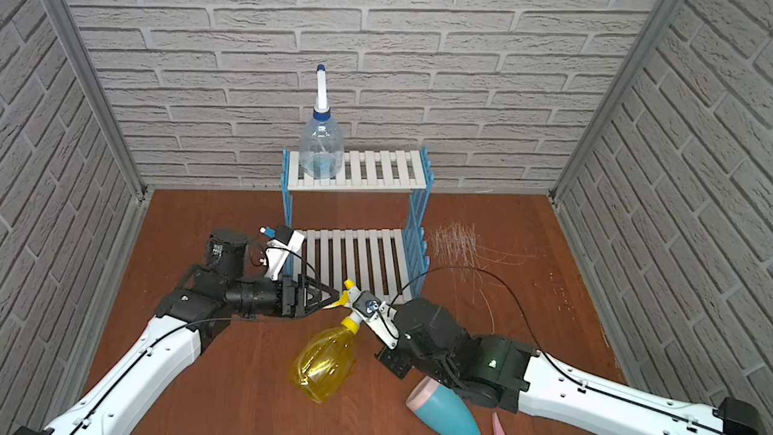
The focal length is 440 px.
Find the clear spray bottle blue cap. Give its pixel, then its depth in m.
(321, 146), 0.888 m
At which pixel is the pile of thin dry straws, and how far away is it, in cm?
(466, 258), 109.4 cm
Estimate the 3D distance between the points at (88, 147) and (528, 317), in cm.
107.8
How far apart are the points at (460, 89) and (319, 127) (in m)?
0.424
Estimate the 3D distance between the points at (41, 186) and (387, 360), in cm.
71.8
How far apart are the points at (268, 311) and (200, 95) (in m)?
0.612
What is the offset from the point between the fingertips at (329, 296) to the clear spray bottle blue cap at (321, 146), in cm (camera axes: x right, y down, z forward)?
-1.5, -28.0, 15.0
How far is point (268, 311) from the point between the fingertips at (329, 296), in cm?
11.3
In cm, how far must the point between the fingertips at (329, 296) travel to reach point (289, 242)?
11.5
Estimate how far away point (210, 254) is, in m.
0.607
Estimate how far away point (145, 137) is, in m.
1.135
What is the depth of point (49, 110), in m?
0.870
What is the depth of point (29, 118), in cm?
80.8
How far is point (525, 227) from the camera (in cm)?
116.4
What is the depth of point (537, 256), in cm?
109.9
